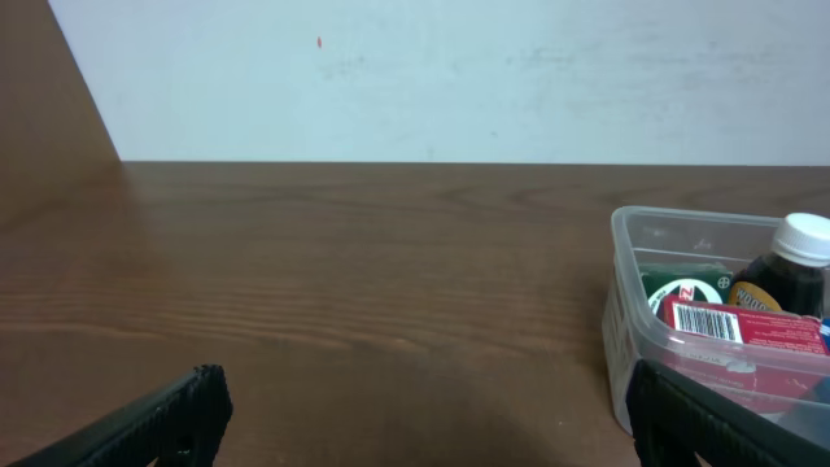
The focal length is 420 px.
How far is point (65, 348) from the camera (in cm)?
34.3
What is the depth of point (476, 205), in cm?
51.4
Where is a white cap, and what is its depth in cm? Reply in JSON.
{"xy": [802, 234], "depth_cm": 24.3}
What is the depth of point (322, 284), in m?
0.399
